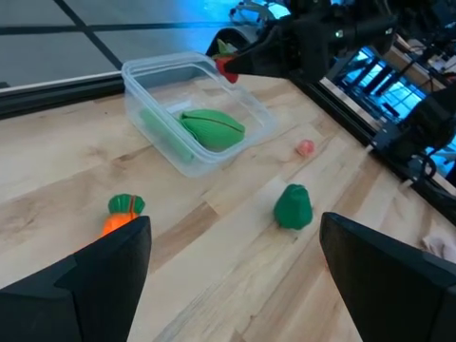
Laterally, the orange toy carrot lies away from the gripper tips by 9 cm to the left.
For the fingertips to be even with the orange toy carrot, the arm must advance 16 cm.
